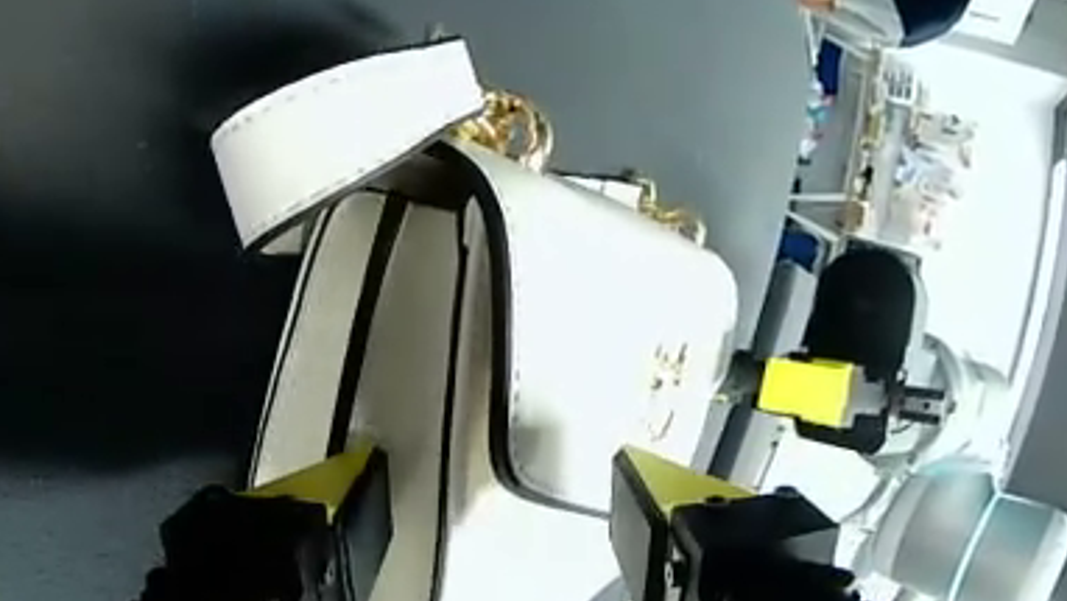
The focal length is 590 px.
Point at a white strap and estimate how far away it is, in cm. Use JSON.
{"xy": [336, 132], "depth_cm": 8.7}
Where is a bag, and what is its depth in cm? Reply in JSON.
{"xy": [557, 336], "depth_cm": 11.0}
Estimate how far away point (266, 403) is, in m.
0.122
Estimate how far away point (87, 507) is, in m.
0.090
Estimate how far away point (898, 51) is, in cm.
373.3
